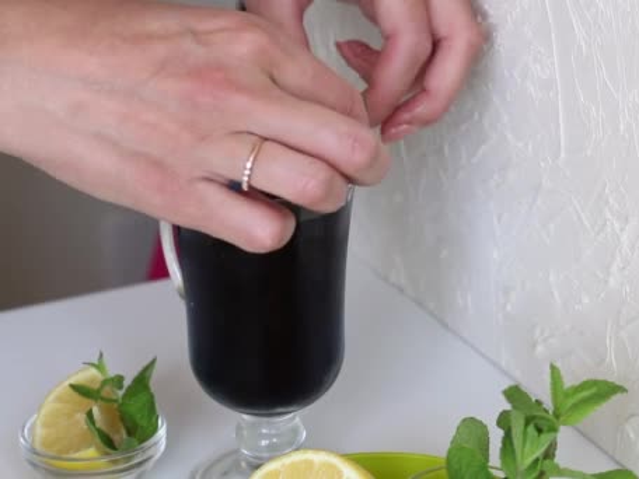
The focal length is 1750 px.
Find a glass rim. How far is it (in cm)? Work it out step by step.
Position in the image: (84, 461)
Edges: (21, 448), (160, 444)
Span in pixels = √((160 − 21)² + (448 − 444)²) = 139 px
Physical span ≈ 5.9 cm
Depth = focal length × physical span ÷ span in pixels = 1750 × 5.9 ÷ 139 = 74.3 cm
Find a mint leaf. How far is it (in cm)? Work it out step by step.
Position in the image: (140, 405)
Edges: (139, 443), (146, 364)
Span in pixels = √((146 − 139)² + (443 − 364)²) = 79 px
Physical span ≈ 3.4 cm
Depth = focal length × physical span ÷ span in pixels = 1750 × 3.4 ÷ 79 = 75.3 cm
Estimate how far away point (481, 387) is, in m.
0.82
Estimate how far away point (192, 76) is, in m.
0.67
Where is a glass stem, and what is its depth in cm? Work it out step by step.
Position in the image: (268, 437)
Edges: (240, 446), (303, 427)
Span in pixels = √((303 − 240)² + (446 − 427)²) = 66 px
Physical span ≈ 2.8 cm
Depth = focal length × physical span ÷ span in pixels = 1750 × 2.8 ÷ 66 = 74.2 cm
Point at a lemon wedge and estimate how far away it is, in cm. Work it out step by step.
Position in the image: (72, 419)
Edges: (38, 450), (107, 391)
Span in pixels = √((107 − 38)² + (450 − 391)²) = 91 px
Physical span ≈ 3.9 cm
Depth = focal length × physical span ÷ span in pixels = 1750 × 3.9 ÷ 91 = 75.0 cm
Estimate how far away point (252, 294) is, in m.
0.70
